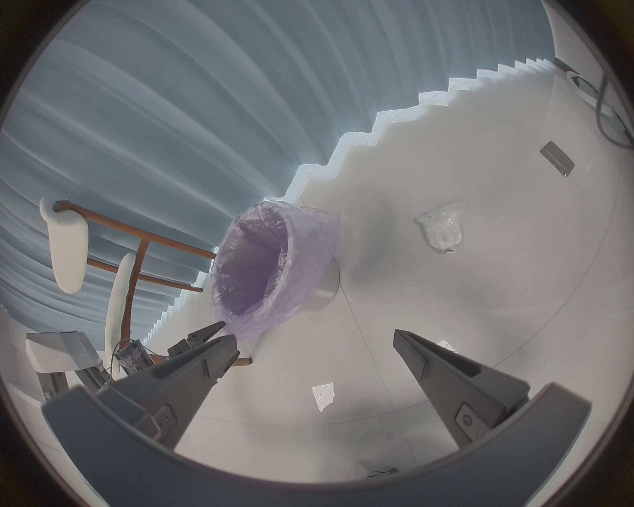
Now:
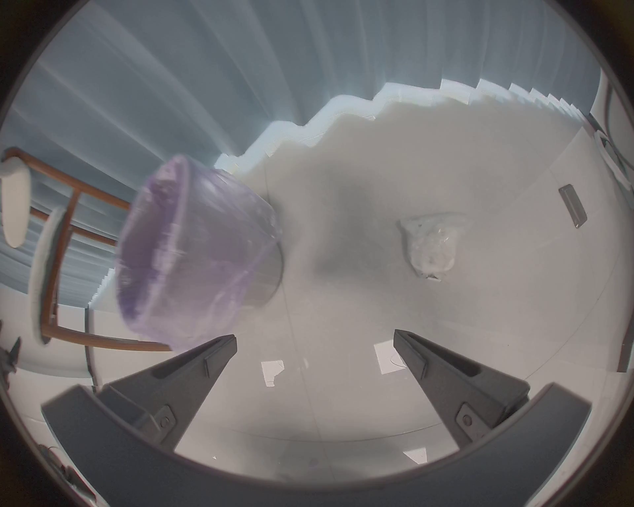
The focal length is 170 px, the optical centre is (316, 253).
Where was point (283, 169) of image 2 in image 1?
[318, 200]
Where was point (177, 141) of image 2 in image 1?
[228, 192]
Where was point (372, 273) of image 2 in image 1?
[405, 259]
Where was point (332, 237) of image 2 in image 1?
[370, 242]
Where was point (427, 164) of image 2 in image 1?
[426, 170]
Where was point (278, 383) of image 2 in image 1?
[350, 368]
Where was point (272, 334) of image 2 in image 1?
[338, 325]
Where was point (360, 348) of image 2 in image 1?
[410, 317]
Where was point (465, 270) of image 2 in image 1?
[473, 240]
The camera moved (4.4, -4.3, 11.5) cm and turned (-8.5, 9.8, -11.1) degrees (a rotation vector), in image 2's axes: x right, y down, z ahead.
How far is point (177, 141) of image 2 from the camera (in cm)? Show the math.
In image 1: (228, 192)
Lens distortion: too large to triangulate
Depth ~ 34.6 cm
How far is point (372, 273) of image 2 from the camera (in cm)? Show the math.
In image 1: (405, 259)
Lens distortion: too large to triangulate
Depth ~ 29.2 cm
